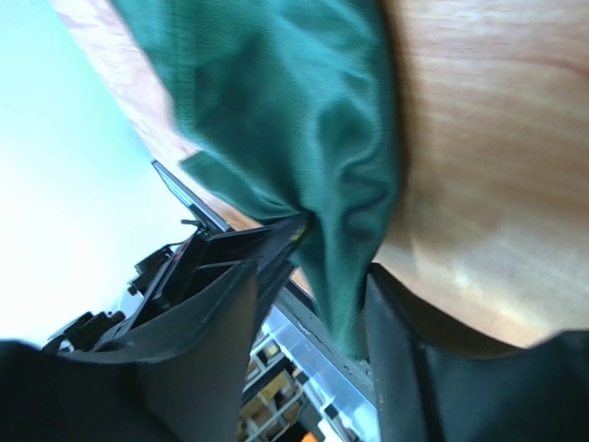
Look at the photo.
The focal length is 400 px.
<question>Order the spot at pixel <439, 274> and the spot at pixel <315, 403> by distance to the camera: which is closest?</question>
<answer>The spot at pixel <439, 274></answer>
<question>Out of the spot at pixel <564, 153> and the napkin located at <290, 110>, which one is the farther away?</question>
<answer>The napkin located at <290, 110></answer>
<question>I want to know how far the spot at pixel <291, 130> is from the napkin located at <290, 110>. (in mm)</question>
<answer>10 mm</answer>
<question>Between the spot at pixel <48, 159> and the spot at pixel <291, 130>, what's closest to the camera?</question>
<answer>The spot at pixel <291, 130></answer>
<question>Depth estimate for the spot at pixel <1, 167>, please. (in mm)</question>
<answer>674 mm</answer>
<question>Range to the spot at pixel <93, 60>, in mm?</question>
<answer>618 mm</answer>
